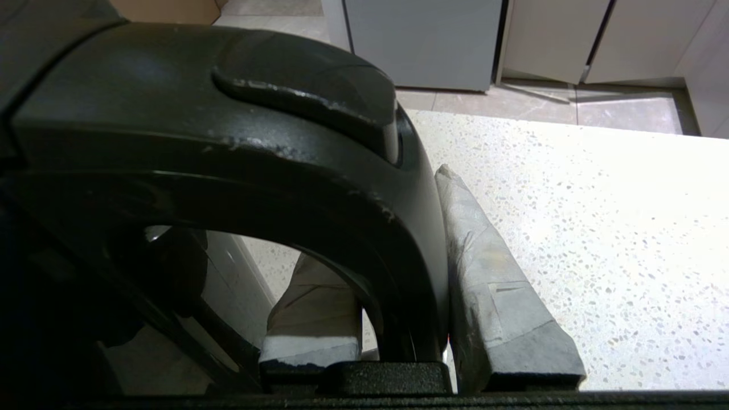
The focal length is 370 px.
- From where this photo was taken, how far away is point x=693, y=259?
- 0.262 m
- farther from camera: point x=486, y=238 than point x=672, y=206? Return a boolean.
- false
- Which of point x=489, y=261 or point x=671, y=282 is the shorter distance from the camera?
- point x=489, y=261
